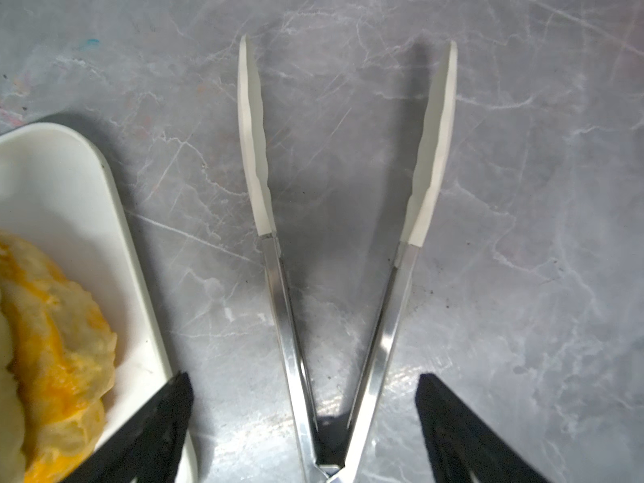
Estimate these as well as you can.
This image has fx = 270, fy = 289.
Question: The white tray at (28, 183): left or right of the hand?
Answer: Left.

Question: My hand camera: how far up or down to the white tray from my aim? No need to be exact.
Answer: 0.04 m up.

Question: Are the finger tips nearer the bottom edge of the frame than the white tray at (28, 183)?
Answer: Yes.

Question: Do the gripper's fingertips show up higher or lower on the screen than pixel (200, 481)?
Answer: Higher.

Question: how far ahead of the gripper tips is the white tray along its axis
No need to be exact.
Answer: 0.09 m.

